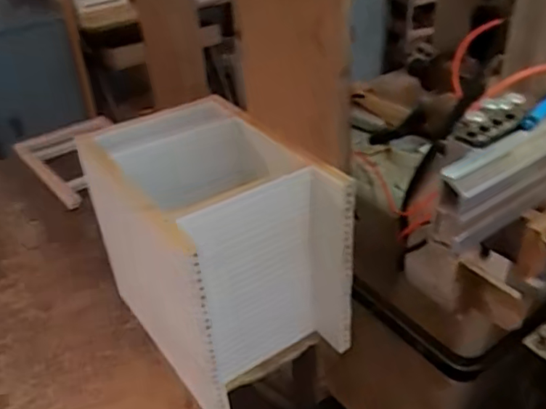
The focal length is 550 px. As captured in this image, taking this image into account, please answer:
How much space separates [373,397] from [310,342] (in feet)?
1.926

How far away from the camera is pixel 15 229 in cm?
157.6

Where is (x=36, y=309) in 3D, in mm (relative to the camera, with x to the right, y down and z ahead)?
(-541, 240, 1280)

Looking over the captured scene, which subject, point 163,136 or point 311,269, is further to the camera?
point 163,136

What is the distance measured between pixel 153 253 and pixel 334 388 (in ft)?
2.537

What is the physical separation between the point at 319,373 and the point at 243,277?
777 millimetres

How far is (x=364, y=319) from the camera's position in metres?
1.415

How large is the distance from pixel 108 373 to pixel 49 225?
0.615m

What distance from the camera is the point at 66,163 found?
205.7 centimetres

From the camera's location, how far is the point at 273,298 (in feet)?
3.122

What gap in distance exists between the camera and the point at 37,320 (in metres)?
1.247

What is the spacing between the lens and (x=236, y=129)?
1.014 metres

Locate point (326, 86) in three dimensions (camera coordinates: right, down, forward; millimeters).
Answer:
(106, -233, 1080)

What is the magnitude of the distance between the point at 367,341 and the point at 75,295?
749mm

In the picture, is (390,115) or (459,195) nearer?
(459,195)

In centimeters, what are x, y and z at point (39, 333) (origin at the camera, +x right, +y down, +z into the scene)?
(-49.6, 27.4, 118.9)

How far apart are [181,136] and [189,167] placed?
8.8 cm

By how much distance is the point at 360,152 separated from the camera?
1.255 metres

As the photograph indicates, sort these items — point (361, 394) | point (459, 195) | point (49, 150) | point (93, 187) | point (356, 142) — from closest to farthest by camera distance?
1. point (459, 195)
2. point (93, 187)
3. point (356, 142)
4. point (361, 394)
5. point (49, 150)

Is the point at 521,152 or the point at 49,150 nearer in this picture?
the point at 521,152

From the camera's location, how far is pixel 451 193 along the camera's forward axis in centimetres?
47.8

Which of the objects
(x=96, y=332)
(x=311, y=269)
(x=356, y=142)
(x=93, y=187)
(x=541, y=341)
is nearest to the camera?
(x=541, y=341)

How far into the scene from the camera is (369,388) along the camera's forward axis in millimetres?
1516
